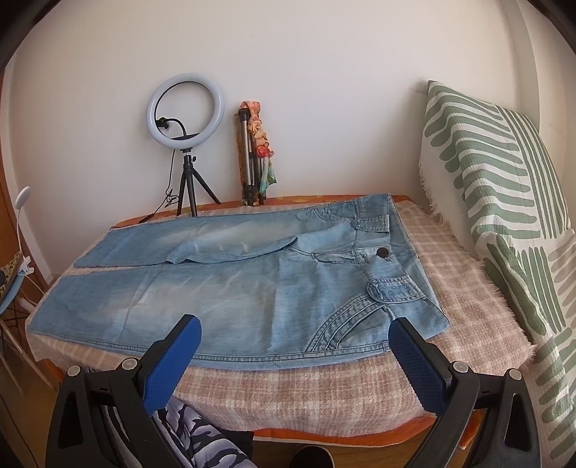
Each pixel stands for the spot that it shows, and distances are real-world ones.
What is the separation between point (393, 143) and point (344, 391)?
71.1cm

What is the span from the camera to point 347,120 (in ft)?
2.08

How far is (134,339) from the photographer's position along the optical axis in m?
0.27

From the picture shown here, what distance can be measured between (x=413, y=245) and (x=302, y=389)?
1.233 ft

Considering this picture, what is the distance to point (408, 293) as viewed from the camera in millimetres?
303

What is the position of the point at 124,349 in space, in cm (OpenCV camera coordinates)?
(-25.9, 17.4, 25.7)

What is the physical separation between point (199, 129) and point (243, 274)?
1.723 feet

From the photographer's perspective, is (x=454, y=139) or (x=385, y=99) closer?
(x=454, y=139)

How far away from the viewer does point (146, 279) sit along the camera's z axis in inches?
16.32

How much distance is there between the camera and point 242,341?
0.902ft

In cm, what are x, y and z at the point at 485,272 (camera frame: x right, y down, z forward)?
(40.5, 7.0, 33.7)

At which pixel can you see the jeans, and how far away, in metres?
(254, 286), 0.369 metres

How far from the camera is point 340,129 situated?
651mm

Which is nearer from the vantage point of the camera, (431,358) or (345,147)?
(431,358)

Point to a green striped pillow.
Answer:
(507,215)

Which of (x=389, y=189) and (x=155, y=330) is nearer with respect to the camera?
(x=155, y=330)

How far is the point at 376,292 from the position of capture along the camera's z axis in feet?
1.01

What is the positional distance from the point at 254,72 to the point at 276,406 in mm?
781

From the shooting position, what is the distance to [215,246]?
50.9 centimetres
